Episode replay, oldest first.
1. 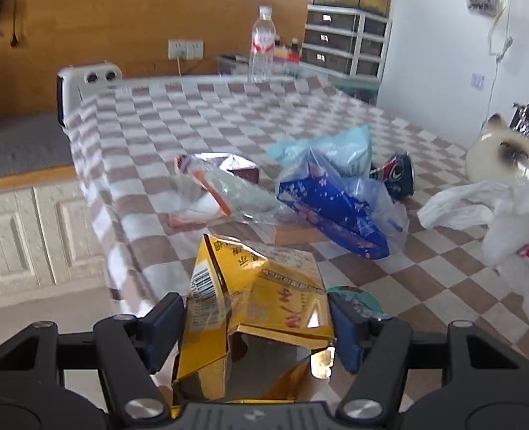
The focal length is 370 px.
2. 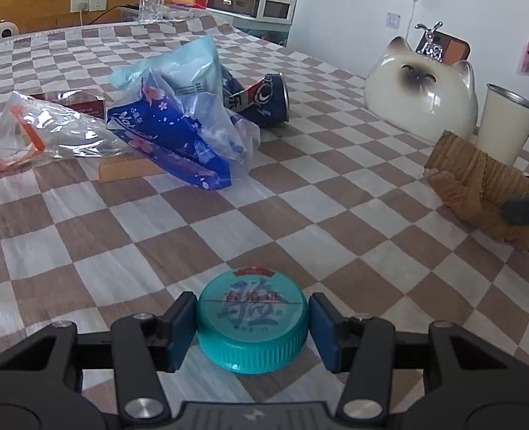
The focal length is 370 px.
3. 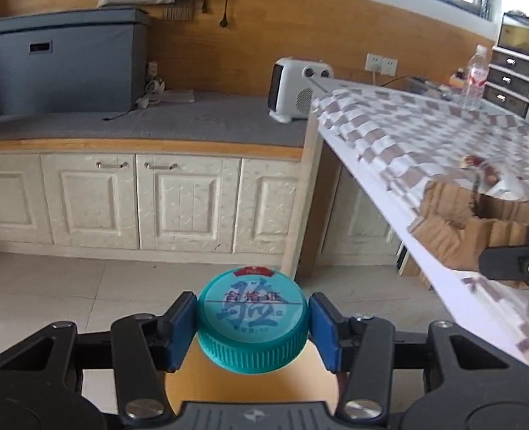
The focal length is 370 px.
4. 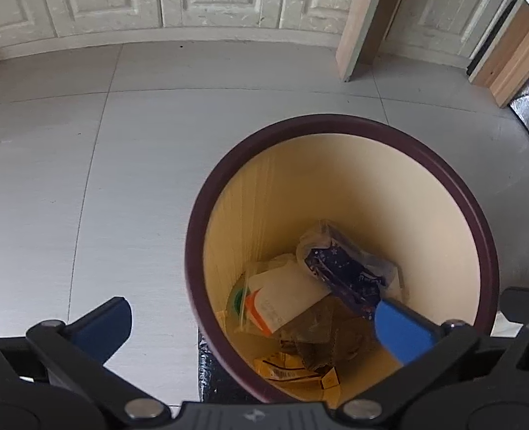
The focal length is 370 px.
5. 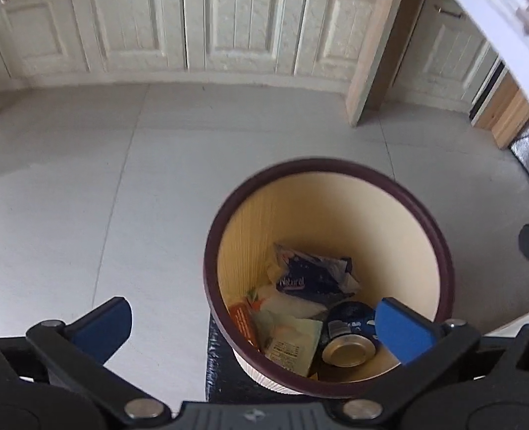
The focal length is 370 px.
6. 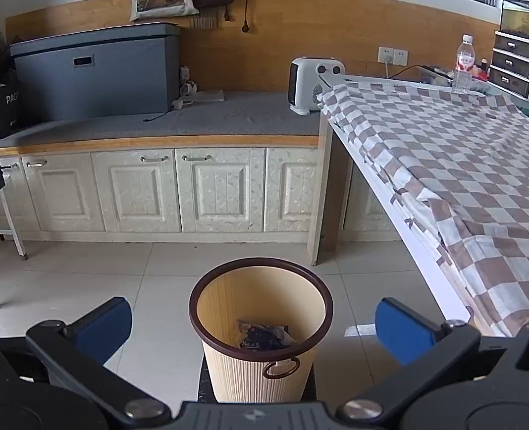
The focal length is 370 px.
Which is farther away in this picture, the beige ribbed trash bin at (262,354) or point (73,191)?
point (73,191)

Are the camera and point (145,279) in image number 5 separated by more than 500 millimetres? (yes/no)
yes

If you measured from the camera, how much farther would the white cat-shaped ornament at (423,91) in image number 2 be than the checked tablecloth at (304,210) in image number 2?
about 169 millimetres

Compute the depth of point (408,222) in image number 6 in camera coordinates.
about 505 millimetres

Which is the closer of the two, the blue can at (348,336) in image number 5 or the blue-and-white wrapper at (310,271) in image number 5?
the blue can

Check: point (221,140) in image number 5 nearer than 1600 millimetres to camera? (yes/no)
yes

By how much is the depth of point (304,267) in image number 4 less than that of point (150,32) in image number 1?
993 millimetres

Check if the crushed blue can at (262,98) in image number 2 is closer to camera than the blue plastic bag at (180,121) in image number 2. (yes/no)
no

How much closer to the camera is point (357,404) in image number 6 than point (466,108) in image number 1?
1125 millimetres

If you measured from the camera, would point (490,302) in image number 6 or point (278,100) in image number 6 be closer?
point (490,302) in image number 6

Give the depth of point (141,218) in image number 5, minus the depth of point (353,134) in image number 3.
255 millimetres

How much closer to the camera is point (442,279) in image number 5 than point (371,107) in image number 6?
508 millimetres

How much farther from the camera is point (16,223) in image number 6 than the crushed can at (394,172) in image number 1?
1084 millimetres

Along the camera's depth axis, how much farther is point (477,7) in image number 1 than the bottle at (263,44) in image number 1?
about 135 millimetres

